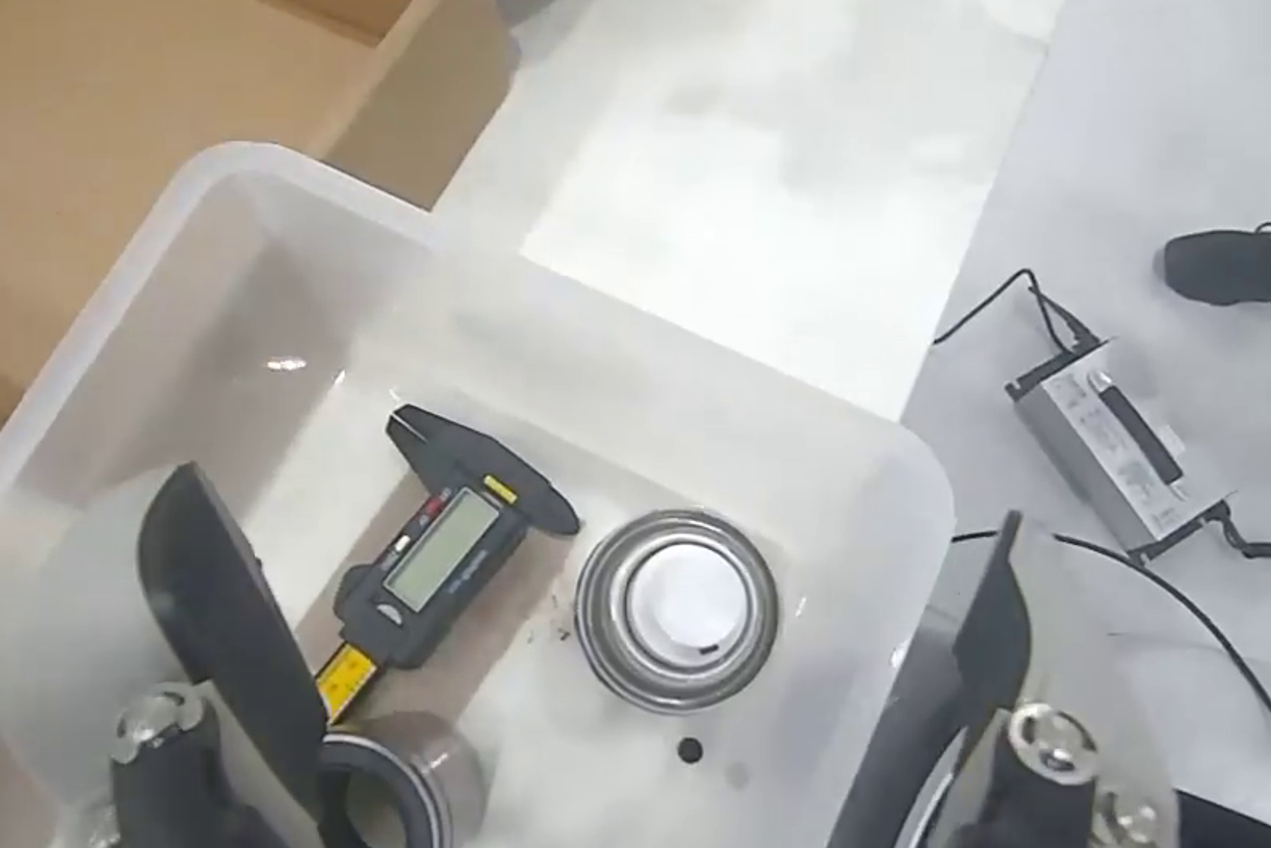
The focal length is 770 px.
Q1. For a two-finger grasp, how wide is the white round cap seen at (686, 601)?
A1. Best guess: 36 millimeters.

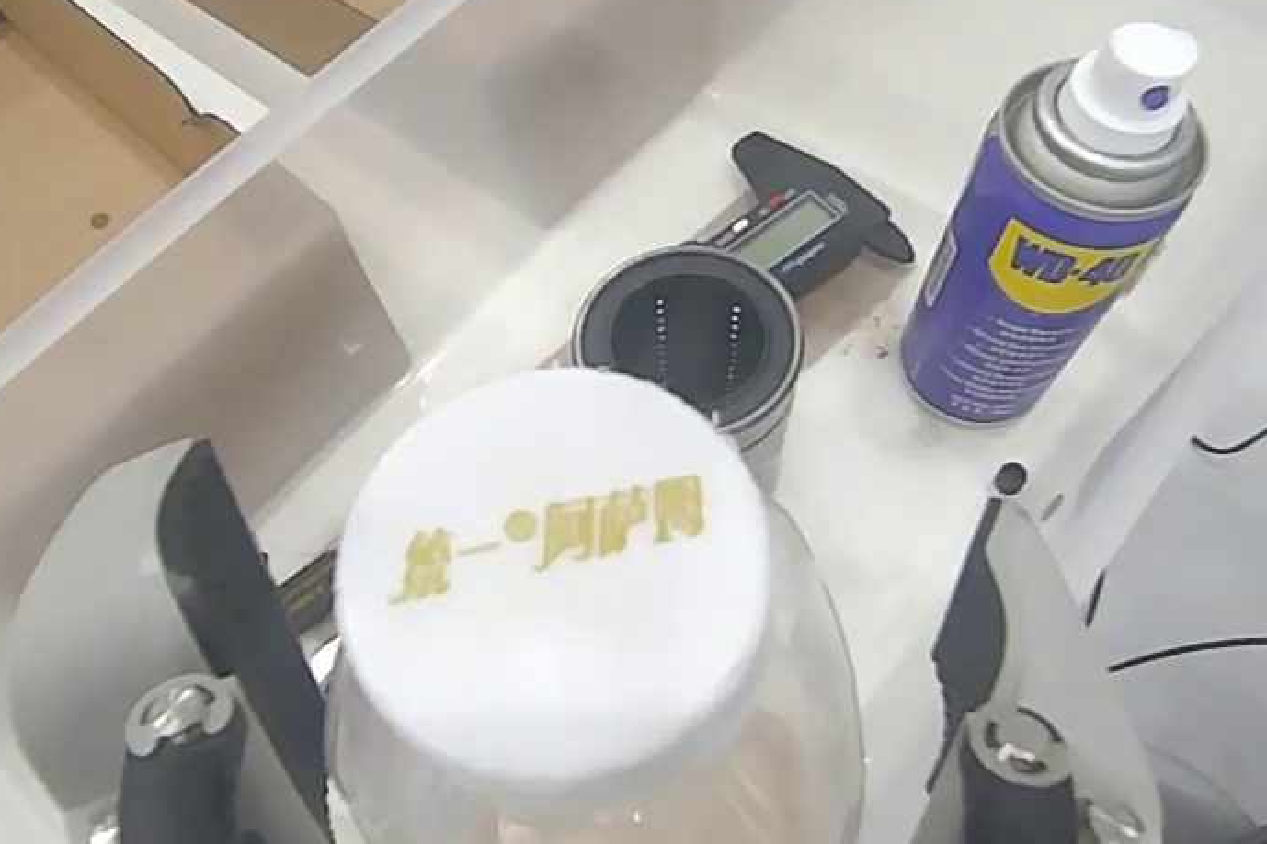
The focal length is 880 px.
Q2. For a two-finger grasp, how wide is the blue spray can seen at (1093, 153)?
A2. Best guess: 41 millimeters.

